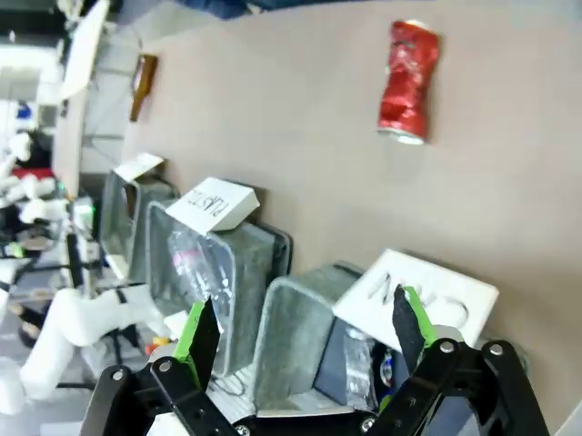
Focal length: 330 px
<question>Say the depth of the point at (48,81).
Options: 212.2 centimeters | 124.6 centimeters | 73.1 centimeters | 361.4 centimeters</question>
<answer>361.4 centimeters</answer>
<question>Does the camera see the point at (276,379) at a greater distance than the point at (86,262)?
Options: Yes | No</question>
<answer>No</answer>
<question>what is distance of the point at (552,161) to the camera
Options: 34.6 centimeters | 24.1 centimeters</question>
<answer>24.1 centimeters</answer>
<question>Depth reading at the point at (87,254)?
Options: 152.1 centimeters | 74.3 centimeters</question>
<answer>152.1 centimeters</answer>
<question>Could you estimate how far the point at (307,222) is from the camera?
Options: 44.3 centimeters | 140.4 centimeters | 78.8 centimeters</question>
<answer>44.3 centimeters</answer>
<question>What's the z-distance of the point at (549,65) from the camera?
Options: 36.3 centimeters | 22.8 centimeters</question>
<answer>22.8 centimeters</answer>
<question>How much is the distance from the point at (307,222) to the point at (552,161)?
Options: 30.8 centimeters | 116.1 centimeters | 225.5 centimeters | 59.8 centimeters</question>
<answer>30.8 centimeters</answer>
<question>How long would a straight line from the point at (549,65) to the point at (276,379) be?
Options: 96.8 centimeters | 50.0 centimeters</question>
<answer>50.0 centimeters</answer>
